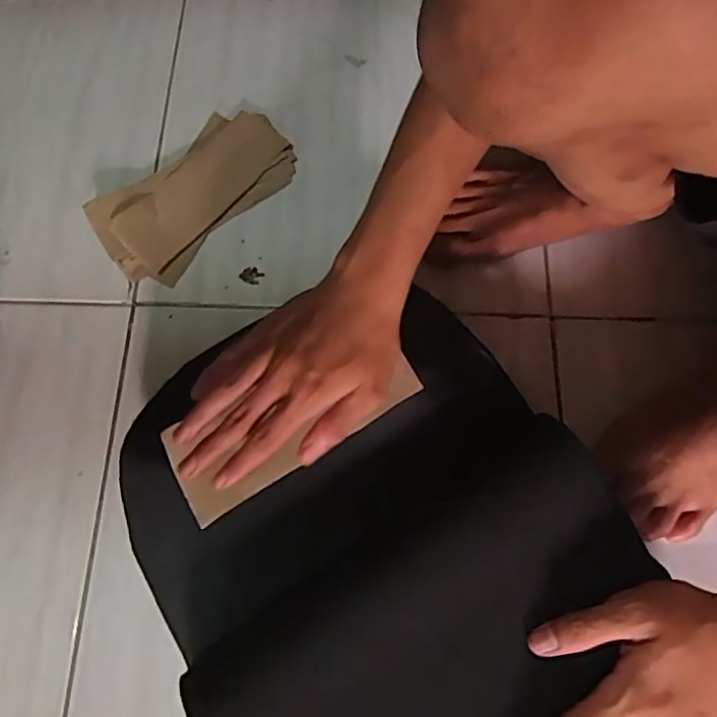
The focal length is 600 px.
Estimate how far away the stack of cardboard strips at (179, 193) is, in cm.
61.8
